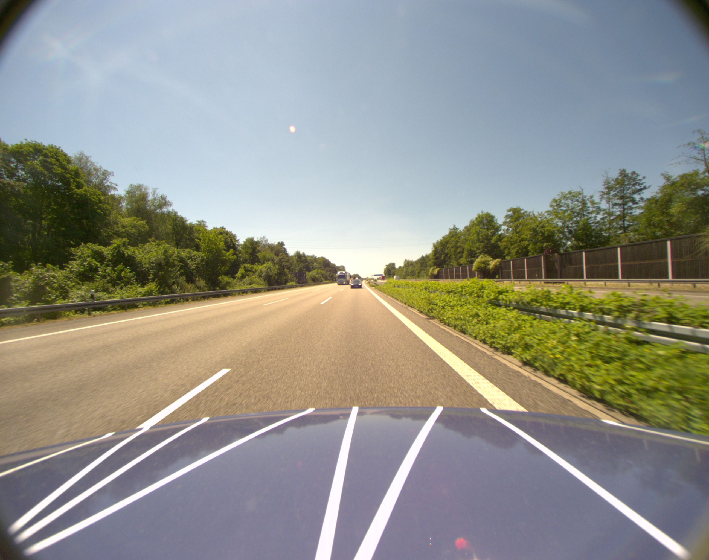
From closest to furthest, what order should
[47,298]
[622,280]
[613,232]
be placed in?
[47,298] < [622,280] < [613,232]

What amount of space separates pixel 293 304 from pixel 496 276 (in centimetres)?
4137

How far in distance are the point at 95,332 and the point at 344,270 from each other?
6549 centimetres

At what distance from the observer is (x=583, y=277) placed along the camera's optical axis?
27516 mm

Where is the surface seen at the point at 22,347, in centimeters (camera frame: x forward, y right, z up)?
(694, -930, -180)

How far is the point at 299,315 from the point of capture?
11745 mm

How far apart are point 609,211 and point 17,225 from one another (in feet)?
221

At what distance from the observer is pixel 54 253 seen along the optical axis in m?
28.8

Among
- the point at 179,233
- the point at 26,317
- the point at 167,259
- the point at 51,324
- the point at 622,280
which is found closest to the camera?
the point at 26,317

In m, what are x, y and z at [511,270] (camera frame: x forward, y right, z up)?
(39.91, 24.87, 1.90)

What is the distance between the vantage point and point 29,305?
11870 mm

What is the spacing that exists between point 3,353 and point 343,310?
35.2ft

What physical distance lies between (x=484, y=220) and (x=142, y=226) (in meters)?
62.2

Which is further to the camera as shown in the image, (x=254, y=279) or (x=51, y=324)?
(x=254, y=279)

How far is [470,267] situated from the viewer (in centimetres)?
5440

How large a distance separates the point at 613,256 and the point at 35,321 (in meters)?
42.3

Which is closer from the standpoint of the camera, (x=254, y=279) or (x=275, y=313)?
(x=275, y=313)

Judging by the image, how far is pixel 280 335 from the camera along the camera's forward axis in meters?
7.52

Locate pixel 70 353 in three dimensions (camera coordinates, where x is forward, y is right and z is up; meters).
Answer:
(6.19, -7.09, -1.76)

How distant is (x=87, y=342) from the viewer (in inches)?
289

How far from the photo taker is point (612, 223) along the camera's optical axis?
32523 millimetres

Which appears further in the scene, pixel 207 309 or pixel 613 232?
pixel 613 232

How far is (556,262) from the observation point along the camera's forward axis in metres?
31.4
